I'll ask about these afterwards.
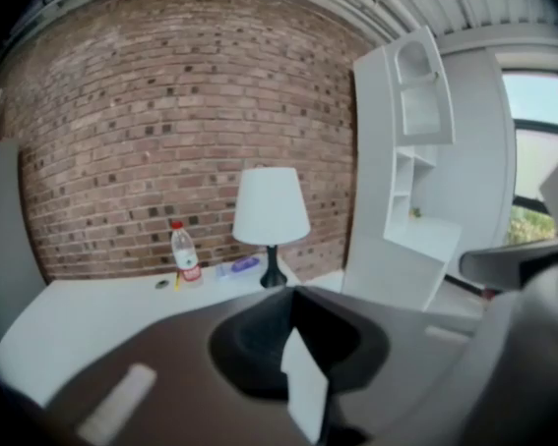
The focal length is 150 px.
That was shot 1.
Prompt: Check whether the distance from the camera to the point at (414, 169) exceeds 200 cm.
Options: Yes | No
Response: No

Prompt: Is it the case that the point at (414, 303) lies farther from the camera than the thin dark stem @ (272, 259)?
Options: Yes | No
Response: Yes

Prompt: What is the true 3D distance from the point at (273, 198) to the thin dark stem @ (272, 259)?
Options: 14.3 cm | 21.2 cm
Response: 21.2 cm

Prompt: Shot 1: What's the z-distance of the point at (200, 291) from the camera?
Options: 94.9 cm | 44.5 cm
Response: 44.5 cm

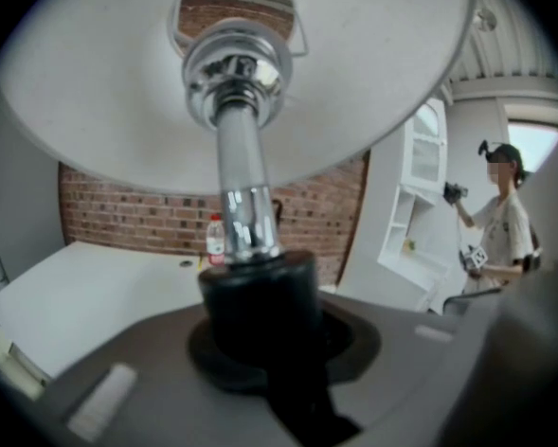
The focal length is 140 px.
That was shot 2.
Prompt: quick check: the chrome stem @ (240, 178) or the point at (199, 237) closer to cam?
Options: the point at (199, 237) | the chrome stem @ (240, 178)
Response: the chrome stem @ (240, 178)

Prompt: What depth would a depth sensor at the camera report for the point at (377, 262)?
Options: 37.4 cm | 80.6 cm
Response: 80.6 cm

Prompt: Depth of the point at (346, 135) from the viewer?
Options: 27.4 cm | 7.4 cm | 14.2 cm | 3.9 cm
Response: 14.2 cm

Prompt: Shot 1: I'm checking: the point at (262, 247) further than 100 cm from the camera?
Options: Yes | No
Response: No

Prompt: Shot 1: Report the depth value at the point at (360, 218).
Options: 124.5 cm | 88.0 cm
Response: 88.0 cm

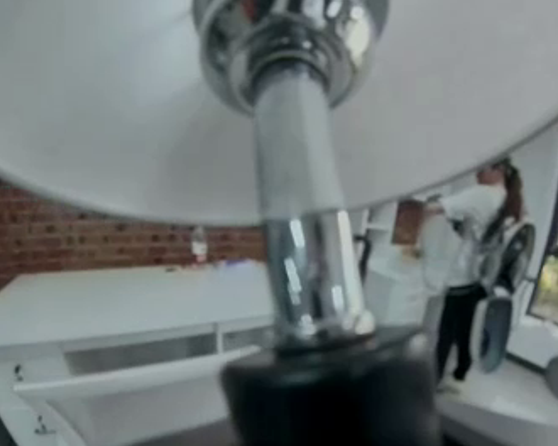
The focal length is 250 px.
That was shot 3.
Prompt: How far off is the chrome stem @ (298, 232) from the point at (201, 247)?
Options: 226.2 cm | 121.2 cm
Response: 121.2 cm

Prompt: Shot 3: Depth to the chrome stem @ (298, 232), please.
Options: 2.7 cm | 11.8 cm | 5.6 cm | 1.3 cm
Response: 5.6 cm

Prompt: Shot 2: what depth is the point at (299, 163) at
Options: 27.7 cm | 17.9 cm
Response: 17.9 cm

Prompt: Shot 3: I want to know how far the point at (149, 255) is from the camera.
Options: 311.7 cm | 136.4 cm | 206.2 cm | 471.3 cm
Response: 136.4 cm

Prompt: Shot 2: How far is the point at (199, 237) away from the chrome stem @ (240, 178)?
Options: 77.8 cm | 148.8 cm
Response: 77.8 cm

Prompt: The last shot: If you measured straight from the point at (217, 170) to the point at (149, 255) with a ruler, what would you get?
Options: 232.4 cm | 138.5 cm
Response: 138.5 cm

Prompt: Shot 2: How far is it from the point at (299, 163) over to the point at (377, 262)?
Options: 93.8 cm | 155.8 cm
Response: 93.8 cm

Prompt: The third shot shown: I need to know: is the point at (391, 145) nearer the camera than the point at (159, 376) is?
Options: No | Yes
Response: Yes

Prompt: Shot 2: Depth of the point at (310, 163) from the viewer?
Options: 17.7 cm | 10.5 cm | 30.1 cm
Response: 17.7 cm

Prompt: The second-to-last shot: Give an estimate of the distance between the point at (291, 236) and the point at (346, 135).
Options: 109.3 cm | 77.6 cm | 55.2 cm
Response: 77.6 cm

